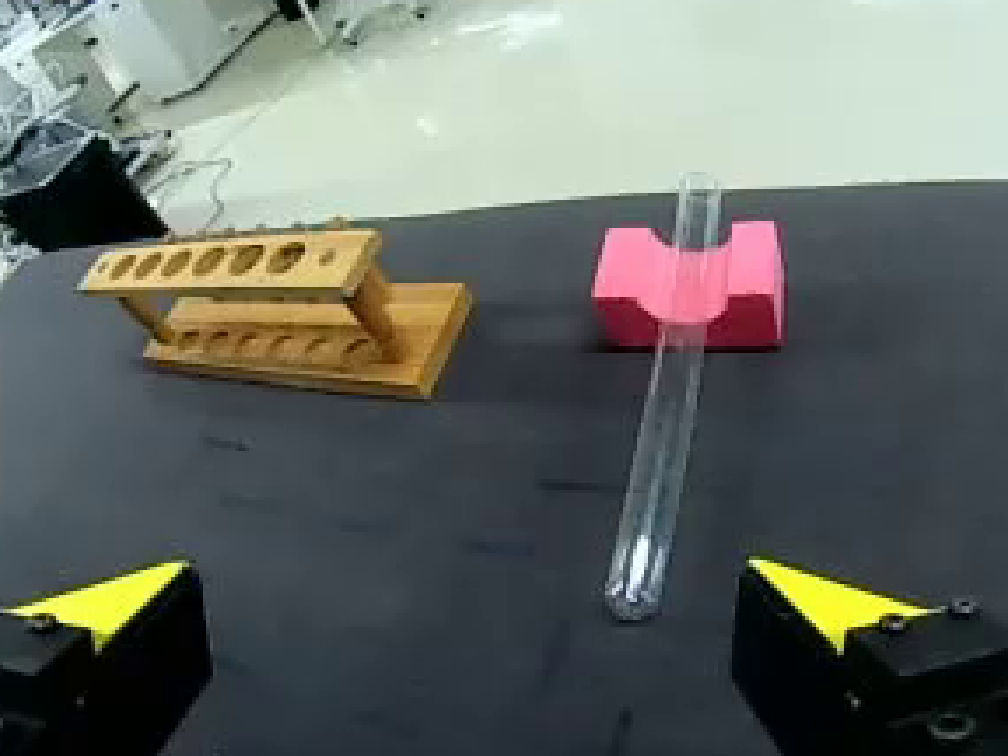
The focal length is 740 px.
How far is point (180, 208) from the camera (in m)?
2.594
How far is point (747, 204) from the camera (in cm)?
37.2
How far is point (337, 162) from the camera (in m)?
2.333
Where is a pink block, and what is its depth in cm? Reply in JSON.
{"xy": [631, 288], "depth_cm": 31.6}
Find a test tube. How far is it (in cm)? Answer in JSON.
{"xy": [670, 393], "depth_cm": 30.8}
